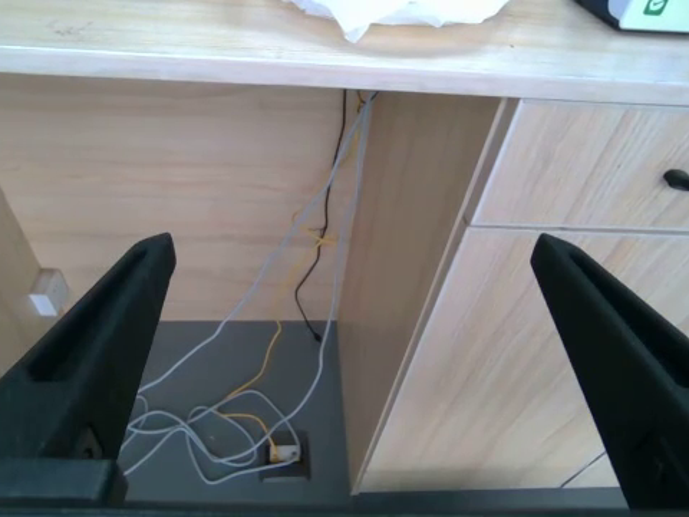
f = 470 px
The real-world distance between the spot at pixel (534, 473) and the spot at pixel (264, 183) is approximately 79.1cm.
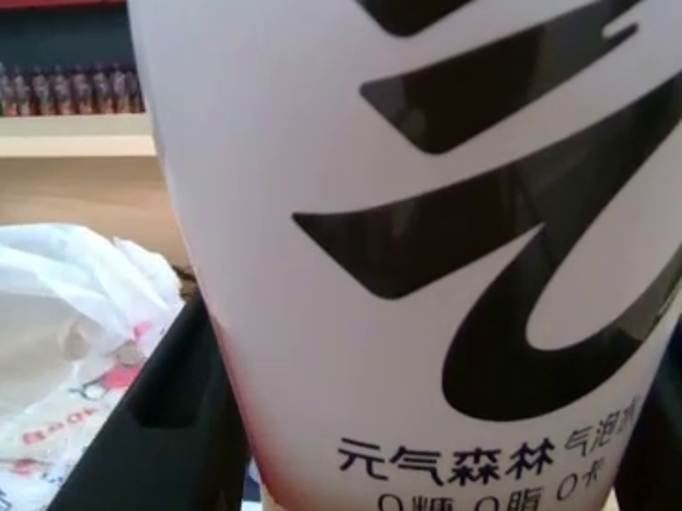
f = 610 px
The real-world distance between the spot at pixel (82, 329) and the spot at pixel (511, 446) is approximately 53.6cm.
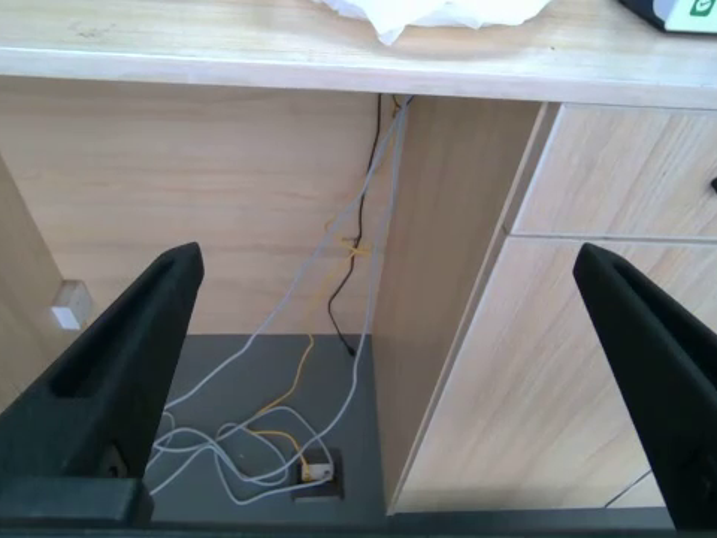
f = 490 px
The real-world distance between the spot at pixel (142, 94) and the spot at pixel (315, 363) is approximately 72.7cm.
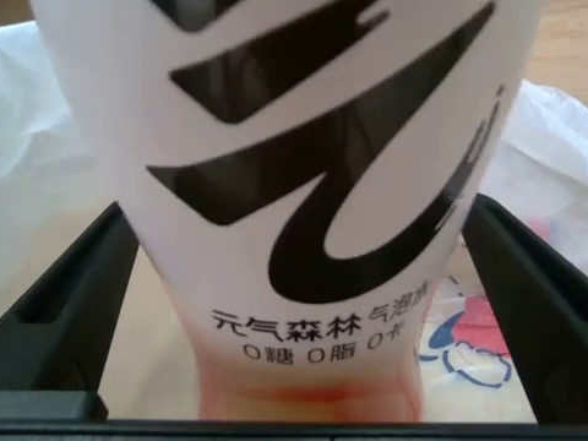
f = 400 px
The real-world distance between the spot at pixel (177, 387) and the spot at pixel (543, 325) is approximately 13.0cm.
